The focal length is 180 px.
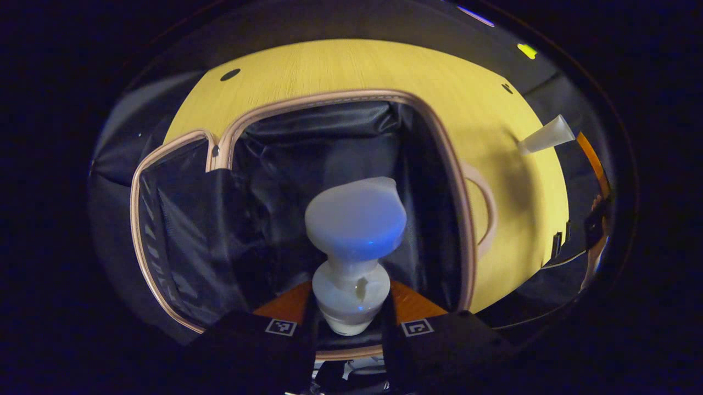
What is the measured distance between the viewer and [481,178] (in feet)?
0.788

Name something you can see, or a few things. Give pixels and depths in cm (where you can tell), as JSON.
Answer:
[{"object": "white tube", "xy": [546, 137]}, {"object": "yellow wooden table", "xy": [384, 66]}, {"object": "pump bottle", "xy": [355, 247], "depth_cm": 6.6}, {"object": "open suitcase", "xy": [308, 164], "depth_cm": 20.7}]

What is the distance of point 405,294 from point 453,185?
0.114 meters

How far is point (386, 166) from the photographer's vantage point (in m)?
0.211

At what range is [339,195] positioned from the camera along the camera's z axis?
0.271 ft

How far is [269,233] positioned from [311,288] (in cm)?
9.9

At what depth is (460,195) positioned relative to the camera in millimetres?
140

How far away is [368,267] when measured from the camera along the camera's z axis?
0.083 meters

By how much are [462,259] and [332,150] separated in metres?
0.200

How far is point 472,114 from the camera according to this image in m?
0.260

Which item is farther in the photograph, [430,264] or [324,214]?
[430,264]

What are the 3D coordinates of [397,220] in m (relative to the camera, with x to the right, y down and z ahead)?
(0.018, 0.009, 0.073)

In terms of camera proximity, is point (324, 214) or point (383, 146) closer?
point (324, 214)

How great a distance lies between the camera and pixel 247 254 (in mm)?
142

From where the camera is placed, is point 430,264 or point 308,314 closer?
point 308,314

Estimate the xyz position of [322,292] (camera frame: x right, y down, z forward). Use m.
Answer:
(-0.021, 0.064, 0.096)

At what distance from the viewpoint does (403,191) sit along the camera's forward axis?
208mm

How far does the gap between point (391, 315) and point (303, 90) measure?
0.353m
